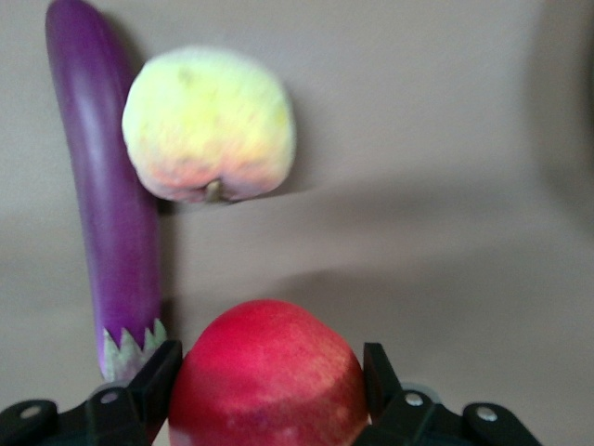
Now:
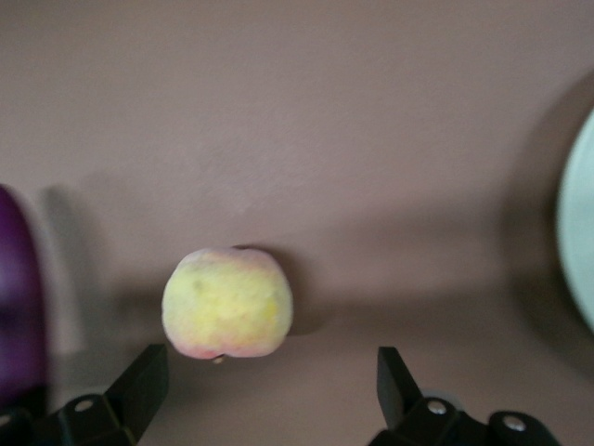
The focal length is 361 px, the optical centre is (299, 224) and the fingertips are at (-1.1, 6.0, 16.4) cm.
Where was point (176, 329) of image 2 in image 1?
[153, 140]
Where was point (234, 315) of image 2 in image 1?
[239, 114]
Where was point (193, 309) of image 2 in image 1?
[180, 107]
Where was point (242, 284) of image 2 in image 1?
[247, 78]
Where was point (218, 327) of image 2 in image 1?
[218, 130]
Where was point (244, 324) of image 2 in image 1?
[252, 128]
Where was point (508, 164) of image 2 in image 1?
out of view
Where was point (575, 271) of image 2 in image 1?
out of view
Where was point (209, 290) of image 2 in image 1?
[202, 80]
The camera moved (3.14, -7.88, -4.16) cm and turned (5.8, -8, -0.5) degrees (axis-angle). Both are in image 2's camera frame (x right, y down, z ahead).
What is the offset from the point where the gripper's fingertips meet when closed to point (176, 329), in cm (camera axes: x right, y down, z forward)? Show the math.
Match in image 1: (153, 140)
Lens distortion: small
Corrected for the turn = (153, 140) rotated by (-5.8, 8, 0.5) degrees = (211, 180)
Disparity in y = 180 - 329 = -149 px
Pixels from centre = 180 - 224 = -44 px
Depth = (focal length · move down - pixels from centre · move ahead) / disparity = (361 · (-7.88) - (-44) · (-4.16)) / (-149) = (-2844.68 - 183.04) / (-149) = -3027.72 / (-149) = 20.3 cm
Right of the camera = (x - centre x) · depth / focal length = (176 - 299) · 20.3 / 361 = -6.9 cm
Down from the camera = (y - centre y) · depth / focal length = (329 - 224) · 20.3 / 361 = 5.9 cm
Offset = (right, down, depth) - fingertips = (-6.9, 5.9, 20.3) - (-1.1, 6.0, 16.4) = (-5.8, -0.1, 3.9) cm
Between the fingers? no
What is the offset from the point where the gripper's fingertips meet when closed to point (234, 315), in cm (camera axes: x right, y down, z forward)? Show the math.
Match in image 1: (239, 114)
Lens distortion: small
Corrected for the turn = (239, 114) rotated by (-5.8, 8, 0.5) degrees = (292, 154)
Disparity in y = 154 - 315 = -161 px
Pixels from centre = 154 - 224 = -70 px
Depth = (focal length · move down - pixels from centre · move ahead) / disparity = (361 · (-7.88) - (-70) · (-4.16)) / (-161) = (-2844.68 - 291.2) / (-161) = -3135.88 / (-161) = 19.5 cm
Right of the camera = (x - centre x) · depth / focal length = (234 - 299) · 19.5 / 361 = -3.5 cm
Down from the camera = (y - centre y) · depth / focal length = (315 - 224) · 19.5 / 361 = 4.9 cm
Offset = (right, down, depth) - fingertips = (-3.5, 4.9, 19.5) - (-1.1, 6.0, 16.4) = (-2.4, -1.1, 3.1) cm
Between the fingers? no
